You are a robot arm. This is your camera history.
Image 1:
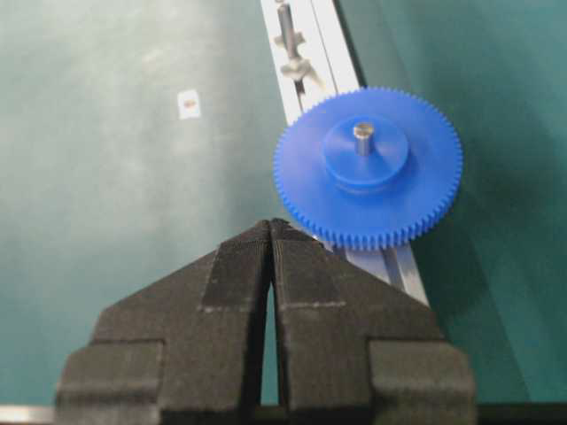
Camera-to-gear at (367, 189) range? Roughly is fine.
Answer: About 14 in.
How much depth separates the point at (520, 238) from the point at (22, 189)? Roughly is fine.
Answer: By about 4 in.
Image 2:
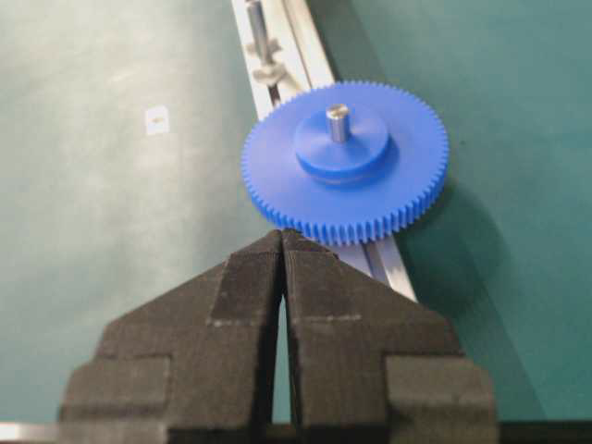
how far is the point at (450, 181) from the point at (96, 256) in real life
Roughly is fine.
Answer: Around 9 in, point to point.
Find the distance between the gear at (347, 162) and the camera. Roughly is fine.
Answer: Close to 13 in.
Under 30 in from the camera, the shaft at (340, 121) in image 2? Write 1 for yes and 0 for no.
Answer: 1
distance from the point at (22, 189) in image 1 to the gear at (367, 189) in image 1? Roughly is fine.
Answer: It's about 12 in.
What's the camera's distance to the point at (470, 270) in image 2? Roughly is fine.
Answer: The camera is 14 in from the point at (470, 270) in image 2.
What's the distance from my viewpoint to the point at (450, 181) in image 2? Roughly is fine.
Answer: About 15 in.
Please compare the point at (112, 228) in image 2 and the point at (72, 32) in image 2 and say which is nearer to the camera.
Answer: The point at (112, 228) in image 2 is closest.
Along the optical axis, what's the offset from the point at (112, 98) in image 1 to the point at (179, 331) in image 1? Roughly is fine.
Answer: Roughly -17 in.
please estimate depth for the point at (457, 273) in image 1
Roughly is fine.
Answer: Maybe 15 in.
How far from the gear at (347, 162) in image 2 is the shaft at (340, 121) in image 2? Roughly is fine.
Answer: Looks like 1 in.
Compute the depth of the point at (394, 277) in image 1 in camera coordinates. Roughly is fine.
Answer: Maybe 15 in.
